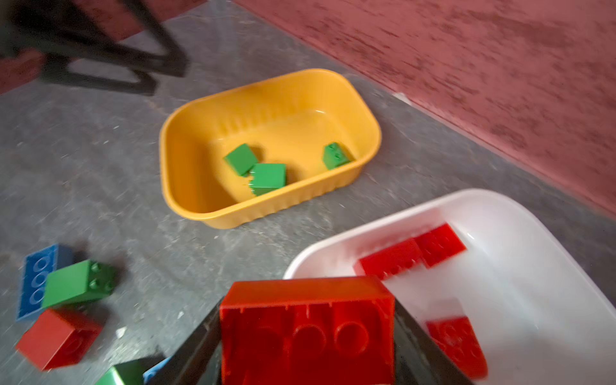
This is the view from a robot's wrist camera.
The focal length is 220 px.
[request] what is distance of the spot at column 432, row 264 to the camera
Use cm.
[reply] Maybe 21.6cm.
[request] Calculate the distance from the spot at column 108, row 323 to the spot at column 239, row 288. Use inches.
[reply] I get 9.7in.
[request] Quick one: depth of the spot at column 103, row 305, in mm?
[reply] Somewhere near 231mm.
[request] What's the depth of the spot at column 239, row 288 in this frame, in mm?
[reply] The depth is 83mm.
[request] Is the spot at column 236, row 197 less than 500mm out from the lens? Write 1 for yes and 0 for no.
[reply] 1
